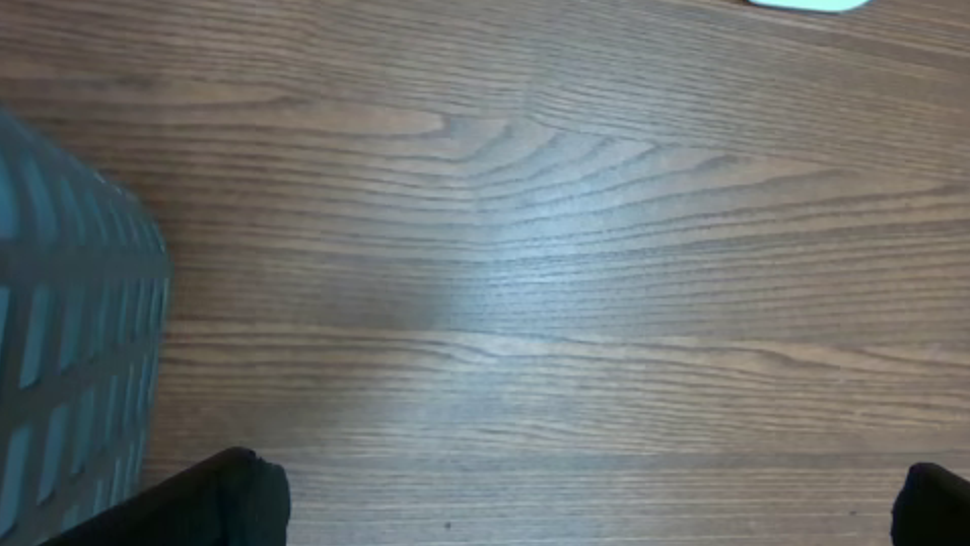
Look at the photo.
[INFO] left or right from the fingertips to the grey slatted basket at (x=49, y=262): Left.
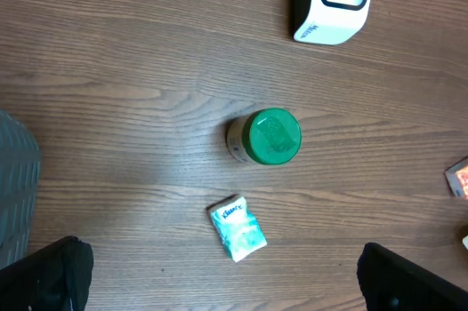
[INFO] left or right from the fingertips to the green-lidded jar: Right.
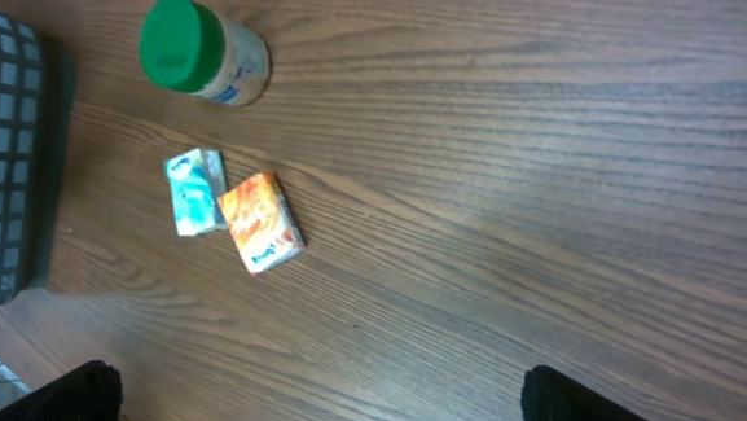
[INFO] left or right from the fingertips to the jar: Left.
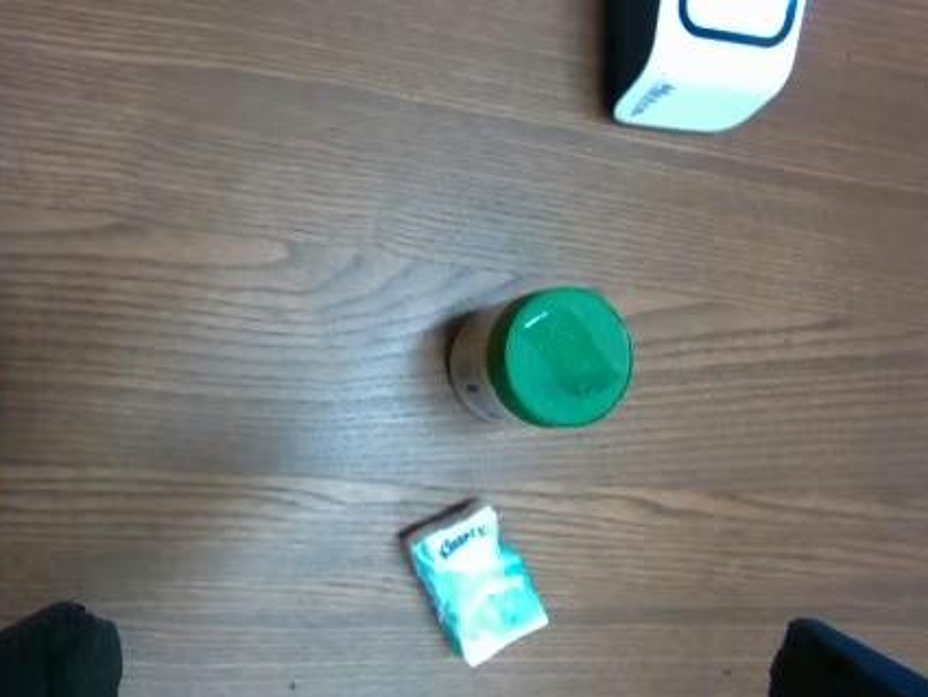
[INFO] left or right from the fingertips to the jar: Right.
